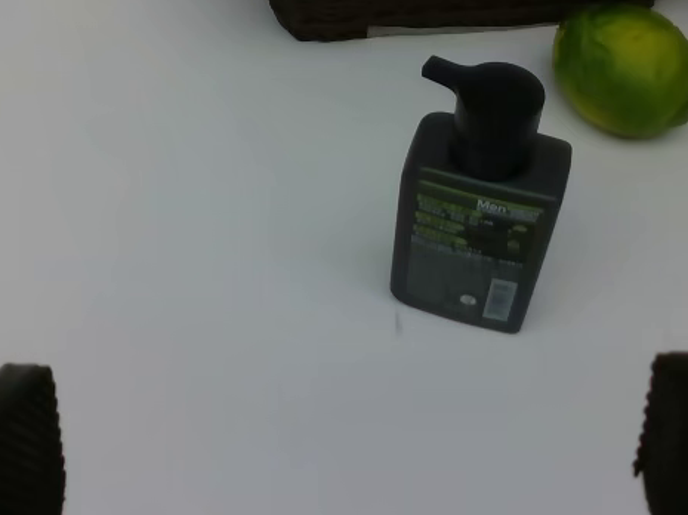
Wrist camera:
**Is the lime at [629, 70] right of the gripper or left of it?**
It's right for the lime at [629, 70].

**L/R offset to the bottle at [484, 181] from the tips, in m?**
For the bottle at [484, 181]: 0.059m right.

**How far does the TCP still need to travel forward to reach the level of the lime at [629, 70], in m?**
0.340m from the fingertips.

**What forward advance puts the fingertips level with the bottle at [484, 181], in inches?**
Roughly 8.4in.

